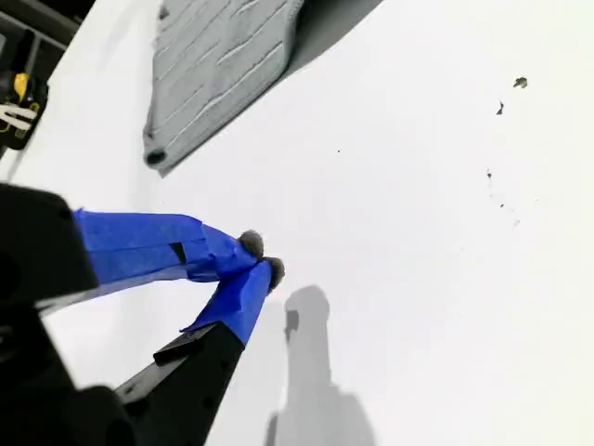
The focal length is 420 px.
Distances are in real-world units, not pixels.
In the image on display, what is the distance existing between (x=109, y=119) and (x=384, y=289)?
383 millimetres

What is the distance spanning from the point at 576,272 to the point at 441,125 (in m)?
0.061

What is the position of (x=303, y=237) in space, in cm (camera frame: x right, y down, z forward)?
(0.1, 0.6, 16.6)

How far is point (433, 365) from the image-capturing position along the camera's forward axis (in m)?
0.116

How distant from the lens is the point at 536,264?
4.15 inches

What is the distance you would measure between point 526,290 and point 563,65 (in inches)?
2.46

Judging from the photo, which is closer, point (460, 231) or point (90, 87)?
point (460, 231)

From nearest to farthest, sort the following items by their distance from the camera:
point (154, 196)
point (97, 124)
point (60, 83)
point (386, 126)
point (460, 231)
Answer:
point (460, 231) → point (386, 126) → point (154, 196) → point (97, 124) → point (60, 83)

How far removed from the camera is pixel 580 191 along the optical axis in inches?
4.06

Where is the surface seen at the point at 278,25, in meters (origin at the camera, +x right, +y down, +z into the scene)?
(-0.011, -0.104, 0.222)

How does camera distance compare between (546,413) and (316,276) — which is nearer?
(546,413)

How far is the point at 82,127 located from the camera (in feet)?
1.649

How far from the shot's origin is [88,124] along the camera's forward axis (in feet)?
1.583

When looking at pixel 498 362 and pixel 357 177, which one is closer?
pixel 498 362

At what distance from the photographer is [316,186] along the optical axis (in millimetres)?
170

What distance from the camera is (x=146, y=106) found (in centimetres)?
35.3

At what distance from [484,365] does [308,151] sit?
10.8cm

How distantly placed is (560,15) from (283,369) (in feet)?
0.466

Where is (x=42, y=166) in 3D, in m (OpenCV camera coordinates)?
(-0.386, -0.084, 0.630)

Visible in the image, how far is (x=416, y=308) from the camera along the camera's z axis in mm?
124

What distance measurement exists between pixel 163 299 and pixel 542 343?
0.599ft

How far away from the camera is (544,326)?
0.100 m

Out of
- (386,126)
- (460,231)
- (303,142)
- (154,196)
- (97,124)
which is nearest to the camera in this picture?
(460,231)
